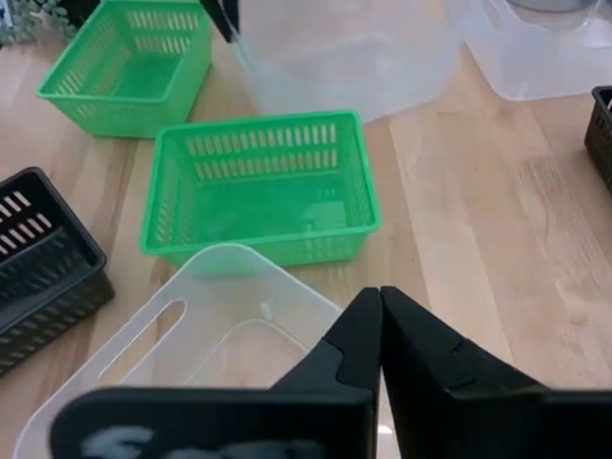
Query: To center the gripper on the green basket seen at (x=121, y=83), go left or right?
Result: left
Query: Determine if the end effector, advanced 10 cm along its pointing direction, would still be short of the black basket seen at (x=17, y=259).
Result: Yes
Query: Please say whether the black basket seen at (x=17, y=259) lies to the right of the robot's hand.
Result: No
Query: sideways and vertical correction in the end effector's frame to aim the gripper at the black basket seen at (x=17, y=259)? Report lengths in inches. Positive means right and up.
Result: [-9.9, -2.8]
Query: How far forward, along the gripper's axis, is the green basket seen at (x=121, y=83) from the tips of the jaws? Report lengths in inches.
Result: 13.8
